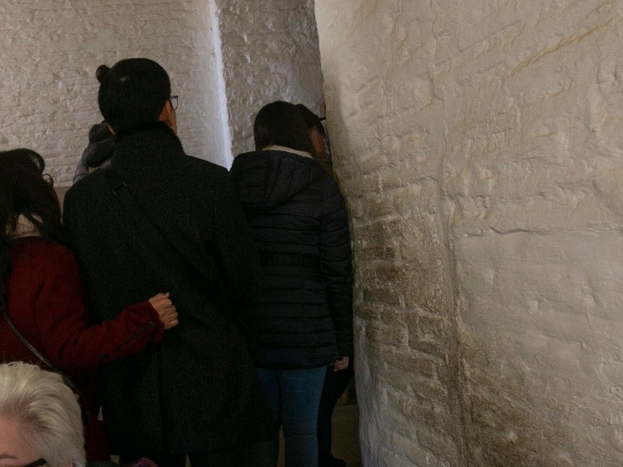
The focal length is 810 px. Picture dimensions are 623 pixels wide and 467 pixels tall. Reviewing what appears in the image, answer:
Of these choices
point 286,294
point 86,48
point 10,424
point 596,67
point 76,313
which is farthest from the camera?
point 86,48

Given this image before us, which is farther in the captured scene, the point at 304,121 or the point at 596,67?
the point at 304,121

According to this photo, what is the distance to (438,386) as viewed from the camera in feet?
9.00

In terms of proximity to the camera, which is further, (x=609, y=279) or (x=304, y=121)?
(x=304, y=121)

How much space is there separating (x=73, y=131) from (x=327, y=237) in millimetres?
4277

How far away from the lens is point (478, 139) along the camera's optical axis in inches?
89.7

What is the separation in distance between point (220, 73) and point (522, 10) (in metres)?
4.88

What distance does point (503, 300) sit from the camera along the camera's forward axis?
224cm

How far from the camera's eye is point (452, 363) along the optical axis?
2.61 metres

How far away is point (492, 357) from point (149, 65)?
133 cm

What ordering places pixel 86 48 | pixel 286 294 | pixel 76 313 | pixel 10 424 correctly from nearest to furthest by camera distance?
pixel 10 424, pixel 76 313, pixel 286 294, pixel 86 48

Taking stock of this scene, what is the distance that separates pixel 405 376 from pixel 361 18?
4.30ft

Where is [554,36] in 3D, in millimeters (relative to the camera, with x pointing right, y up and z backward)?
(500, 411, -1884)

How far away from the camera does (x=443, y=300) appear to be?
2.63m

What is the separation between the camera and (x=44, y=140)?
265 inches

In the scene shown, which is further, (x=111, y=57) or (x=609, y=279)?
(x=111, y=57)

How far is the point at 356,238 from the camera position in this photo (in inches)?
132

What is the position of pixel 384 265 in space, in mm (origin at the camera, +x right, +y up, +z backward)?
(257, -124, -3096)

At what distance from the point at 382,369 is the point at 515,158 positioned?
4.48 feet

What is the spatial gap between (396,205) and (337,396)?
1174 millimetres

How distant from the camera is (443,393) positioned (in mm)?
2715

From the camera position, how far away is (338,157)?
348cm

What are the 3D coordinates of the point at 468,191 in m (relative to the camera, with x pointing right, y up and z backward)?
(0.42, 0.11, -2.37)
